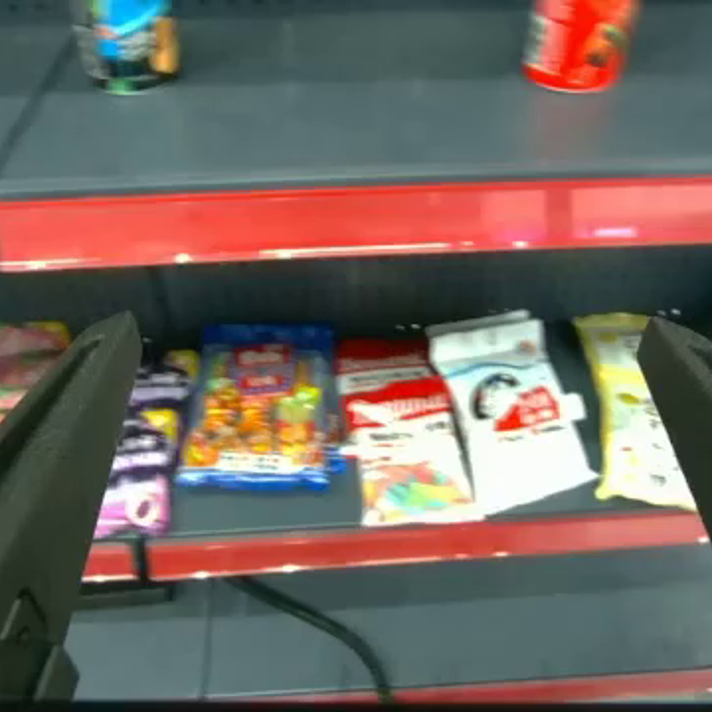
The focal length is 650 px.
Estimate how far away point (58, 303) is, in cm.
81.8
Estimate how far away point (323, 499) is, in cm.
69.7
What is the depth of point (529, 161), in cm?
39.2
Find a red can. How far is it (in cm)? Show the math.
Position in the image: (558, 66)
Edges: (529, 46), (625, 46)
Apparent span = 625 - 529 = 96 px
True span ≈ 6.6 cm
Distance = focal length * true span / apparent span = 650 * 6.6 / 96 = 44.7 cm
